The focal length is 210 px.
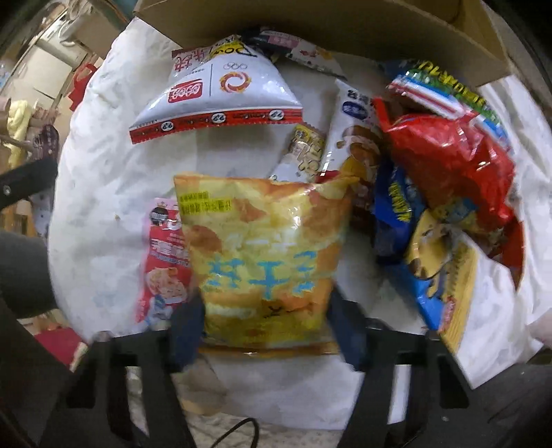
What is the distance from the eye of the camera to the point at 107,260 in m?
0.139

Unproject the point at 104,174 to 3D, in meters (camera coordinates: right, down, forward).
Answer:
(-0.151, -0.051, 0.149)

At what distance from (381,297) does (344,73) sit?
0.158 m

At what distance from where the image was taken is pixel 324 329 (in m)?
0.090

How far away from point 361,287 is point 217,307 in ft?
0.262

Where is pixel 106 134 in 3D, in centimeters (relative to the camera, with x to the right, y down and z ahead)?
(-16.5, -9.8, 15.5)

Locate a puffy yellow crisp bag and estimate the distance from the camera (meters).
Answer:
(265,262), 0.079 meters

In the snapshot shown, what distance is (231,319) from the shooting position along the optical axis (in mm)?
85

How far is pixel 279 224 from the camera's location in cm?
7.6

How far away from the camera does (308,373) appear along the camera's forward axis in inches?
4.29

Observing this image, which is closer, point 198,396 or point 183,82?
point 183,82

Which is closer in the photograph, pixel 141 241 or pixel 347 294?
pixel 347 294

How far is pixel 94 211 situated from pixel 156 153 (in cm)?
8.6

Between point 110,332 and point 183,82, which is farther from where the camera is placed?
point 110,332

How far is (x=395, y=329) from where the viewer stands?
0.103 meters

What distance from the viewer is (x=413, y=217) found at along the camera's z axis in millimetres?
71

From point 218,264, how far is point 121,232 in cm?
11.0

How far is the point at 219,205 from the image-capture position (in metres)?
0.077
